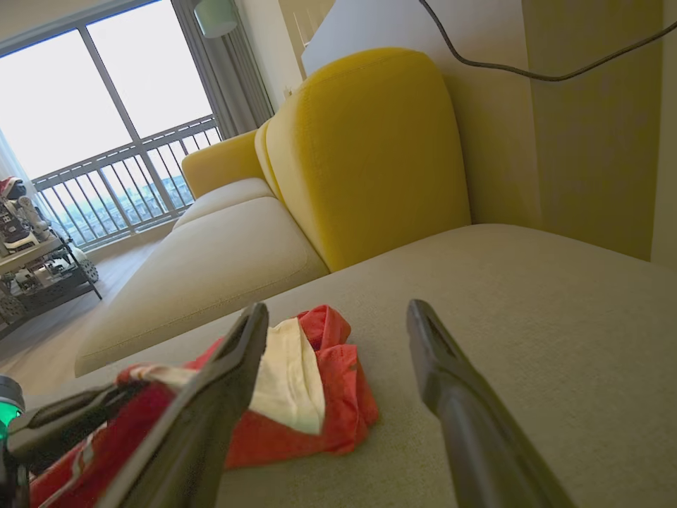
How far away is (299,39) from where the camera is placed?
172.4 cm

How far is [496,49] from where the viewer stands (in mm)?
516

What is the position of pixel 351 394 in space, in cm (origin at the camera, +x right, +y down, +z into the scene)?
(1.0, 10.4, 25.0)

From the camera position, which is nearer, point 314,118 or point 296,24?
point 314,118

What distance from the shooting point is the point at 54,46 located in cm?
318.1

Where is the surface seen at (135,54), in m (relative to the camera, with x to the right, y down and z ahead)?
(-1.919, -1.879, 3.335)

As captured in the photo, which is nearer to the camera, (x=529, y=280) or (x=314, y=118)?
(x=529, y=280)

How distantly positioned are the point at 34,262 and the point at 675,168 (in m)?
3.552

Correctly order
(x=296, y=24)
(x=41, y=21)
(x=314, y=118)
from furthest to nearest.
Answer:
(x=41, y=21) > (x=296, y=24) > (x=314, y=118)

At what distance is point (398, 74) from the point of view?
1.968ft

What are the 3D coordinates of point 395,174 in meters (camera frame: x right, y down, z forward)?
(0.103, -0.143, 0.648)

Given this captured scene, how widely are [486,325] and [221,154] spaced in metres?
2.765

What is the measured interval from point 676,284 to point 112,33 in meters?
4.322

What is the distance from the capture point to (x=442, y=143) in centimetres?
64.9

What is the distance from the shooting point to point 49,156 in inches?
133.90

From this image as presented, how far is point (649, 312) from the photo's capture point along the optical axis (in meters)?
0.277

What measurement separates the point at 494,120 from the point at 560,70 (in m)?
0.107

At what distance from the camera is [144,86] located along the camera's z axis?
3426 millimetres

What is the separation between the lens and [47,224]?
262.8cm

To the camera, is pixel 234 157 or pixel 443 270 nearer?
pixel 443 270

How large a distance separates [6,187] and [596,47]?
3676mm

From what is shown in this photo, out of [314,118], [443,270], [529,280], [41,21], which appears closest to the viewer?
[529,280]

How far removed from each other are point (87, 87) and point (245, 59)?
5.061 feet
